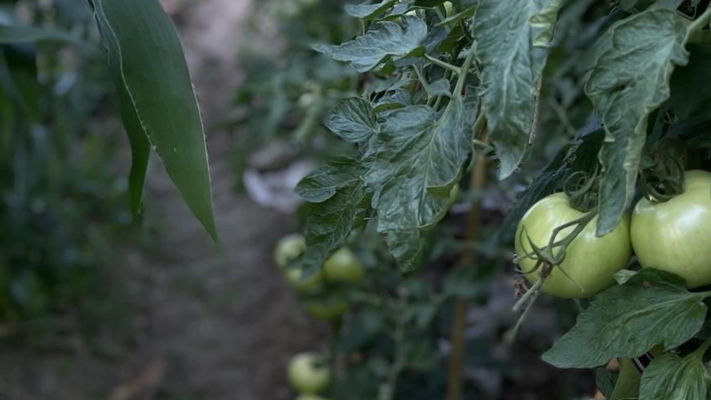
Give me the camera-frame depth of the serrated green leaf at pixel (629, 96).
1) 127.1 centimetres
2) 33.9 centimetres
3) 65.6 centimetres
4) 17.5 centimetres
3
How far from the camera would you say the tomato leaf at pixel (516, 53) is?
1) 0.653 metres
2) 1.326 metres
1
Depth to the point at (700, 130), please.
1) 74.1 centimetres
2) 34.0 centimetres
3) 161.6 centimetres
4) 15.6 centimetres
1
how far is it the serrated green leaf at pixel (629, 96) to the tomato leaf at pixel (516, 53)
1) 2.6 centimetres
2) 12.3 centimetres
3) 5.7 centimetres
3
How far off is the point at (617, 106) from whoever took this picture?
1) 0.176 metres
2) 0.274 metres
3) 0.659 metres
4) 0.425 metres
3
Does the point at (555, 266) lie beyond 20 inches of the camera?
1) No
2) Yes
2
